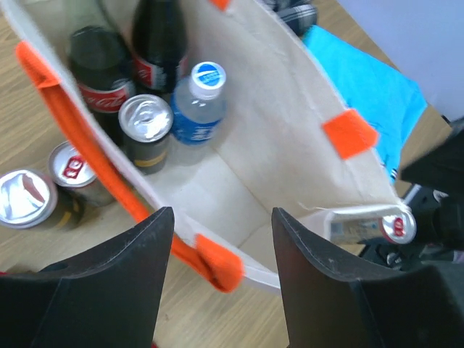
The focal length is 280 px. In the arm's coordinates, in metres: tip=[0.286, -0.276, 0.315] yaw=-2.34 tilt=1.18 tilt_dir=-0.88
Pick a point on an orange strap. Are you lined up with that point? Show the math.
Orange strap: pixel (212, 260)
Spot straight below the gripper: (202, 227)
Gap right in the image: about 0.004 m
Gap up in the image: about -0.024 m
Image right, in the arm's axes = (cos(yaw), sin(yaw)) = (cos(-2.34), sin(-2.34)) = (-0.696, -0.718)
Image up, in the arm's axes = (-sin(yaw), cos(yaw)) = (0.718, -0.696)
Move = gap right * image right + gap up * image up = 0.004 * (-0.696, -0.718) + (-0.024) * (0.718, -0.696) = (-0.020, 0.014) m
New position = tip + move = (0.286, -0.276) + (-0.020, 0.014) = (0.266, -0.262) m
Distance to move = sqrt((-0.020)^2 + 0.014^2) = 0.024 m
Lined up (within 0.02 m)? 0.024 >= 0.02, so no
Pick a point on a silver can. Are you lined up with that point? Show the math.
Silver can: pixel (71, 173)
Spot straight below the gripper: (202, 227)
Gap right in the image: about -0.123 m
Gap up in the image: about 0.062 m
Image right, in the arm's axes = (cos(yaw), sin(yaw)) = (cos(-2.34), sin(-2.34)) = (-0.696, -0.718)
Image up, in the arm's axes = (-sin(yaw), cos(yaw)) = (0.718, -0.696)
Move = gap right * image right + gap up * image up = -0.123 * (-0.696, -0.718) + 0.062 * (0.718, -0.696) = (0.130, 0.045) m
New position = tip + move = (0.286, -0.276) + (0.130, 0.045) = (0.416, -0.231) m
Distance to move = sqrt(0.130^2 + 0.045^2) = 0.138 m
Lined up (within 0.02 m)? 0.138 >= 0.02, so no
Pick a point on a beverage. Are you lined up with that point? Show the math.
Beverage: pixel (158, 32)
Spot straight below the gripper: (202, 227)
Gap right in the image: about -0.045 m
Gap up in the image: about 0.185 m
Image right, in the arm's axes = (cos(yaw), sin(yaw)) = (cos(-2.34), sin(-2.34)) = (-0.696, -0.718)
Image up, in the arm's axes = (-sin(yaw), cos(yaw)) = (0.718, -0.696)
Move = gap right * image right + gap up * image up = -0.045 * (-0.696, -0.718) + 0.185 * (0.718, -0.696) = (0.164, -0.096) m
New position = tip + move = (0.286, -0.276) + (0.164, -0.096) = (0.450, -0.372) m
Distance to move = sqrt(0.164^2 + (-0.096)^2) = 0.190 m
Lined up (within 0.02 m)? 0.190 >= 0.02, so no
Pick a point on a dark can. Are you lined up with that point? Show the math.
Dark can: pixel (146, 115)
Spot straight below the gripper: (202, 227)
Gap right in the image: about -0.054 m
Gap up in the image: about 0.127 m
Image right, in the arm's axes = (cos(yaw), sin(yaw)) = (cos(-2.34), sin(-2.34)) = (-0.696, -0.718)
Image up, in the arm's axes = (-sin(yaw), cos(yaw)) = (0.718, -0.696)
Move = gap right * image right + gap up * image up = -0.054 * (-0.696, -0.718) + 0.127 * (0.718, -0.696) = (0.129, -0.050) m
New position = tip + move = (0.286, -0.276) + (0.129, -0.050) = (0.415, -0.326) m
Distance to move = sqrt(0.129^2 + (-0.050)^2) = 0.138 m
Lined up (within 0.02 m)? 0.138 >= 0.02, so no
